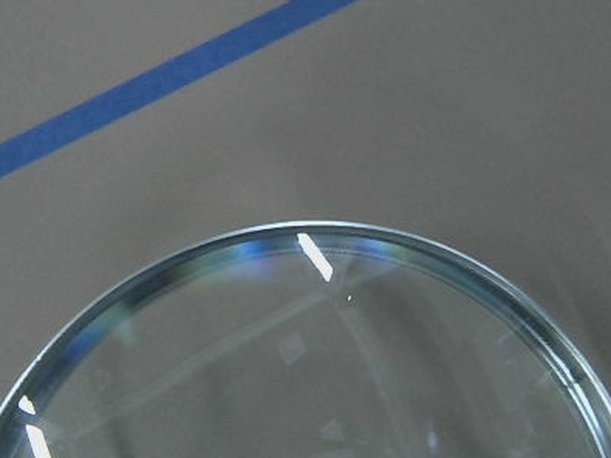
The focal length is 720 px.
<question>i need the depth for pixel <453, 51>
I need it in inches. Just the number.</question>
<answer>9.3</answer>
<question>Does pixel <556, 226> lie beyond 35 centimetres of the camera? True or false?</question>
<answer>False.</answer>
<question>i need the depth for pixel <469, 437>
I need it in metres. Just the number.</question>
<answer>0.225</answer>
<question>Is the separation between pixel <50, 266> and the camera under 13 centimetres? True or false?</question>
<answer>False.</answer>
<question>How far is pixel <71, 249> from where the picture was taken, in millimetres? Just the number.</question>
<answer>230</answer>
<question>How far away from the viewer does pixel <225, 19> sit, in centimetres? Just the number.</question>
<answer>23.2</answer>
